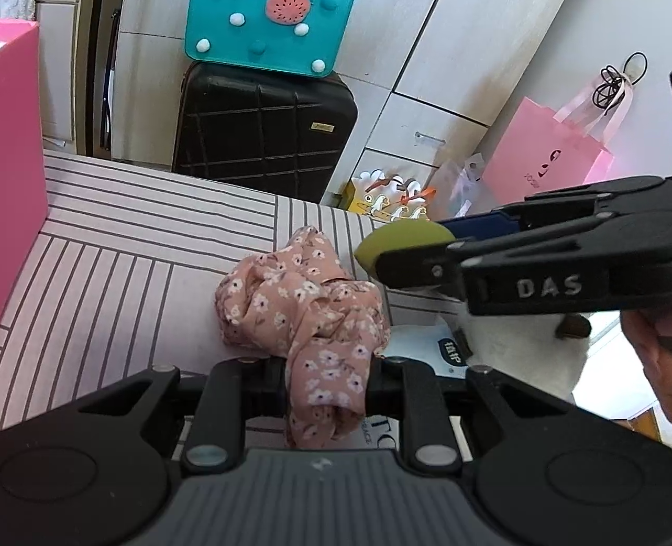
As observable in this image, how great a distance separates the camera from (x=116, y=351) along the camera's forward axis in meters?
0.15

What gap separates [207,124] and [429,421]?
733 millimetres

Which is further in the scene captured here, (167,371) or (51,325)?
(51,325)

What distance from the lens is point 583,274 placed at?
0.10m

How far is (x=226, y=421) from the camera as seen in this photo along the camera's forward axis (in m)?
0.07

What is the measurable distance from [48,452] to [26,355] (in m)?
0.12

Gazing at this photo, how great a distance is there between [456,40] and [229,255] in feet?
3.01

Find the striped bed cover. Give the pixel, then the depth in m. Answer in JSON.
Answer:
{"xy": [118, 264], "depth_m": 0.178}

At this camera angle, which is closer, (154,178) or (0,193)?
(0,193)

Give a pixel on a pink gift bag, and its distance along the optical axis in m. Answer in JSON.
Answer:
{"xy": [548, 154], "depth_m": 0.752}

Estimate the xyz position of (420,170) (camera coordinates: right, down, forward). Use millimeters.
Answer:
(262, -312, 1154)

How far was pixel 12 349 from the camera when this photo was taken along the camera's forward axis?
0.413ft

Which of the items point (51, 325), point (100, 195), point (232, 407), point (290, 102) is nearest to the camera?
point (232, 407)

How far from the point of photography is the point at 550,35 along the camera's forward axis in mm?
819

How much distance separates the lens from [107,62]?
0.91 m

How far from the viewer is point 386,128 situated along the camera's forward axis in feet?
3.35

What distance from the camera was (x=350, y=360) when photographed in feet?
0.37

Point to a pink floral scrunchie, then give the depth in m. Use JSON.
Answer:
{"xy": [301, 306], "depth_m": 0.133}

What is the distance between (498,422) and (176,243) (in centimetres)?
18.3

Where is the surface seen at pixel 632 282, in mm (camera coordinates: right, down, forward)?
(84, 4, 87)

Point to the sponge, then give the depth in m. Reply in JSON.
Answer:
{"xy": [396, 238], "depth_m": 0.198}
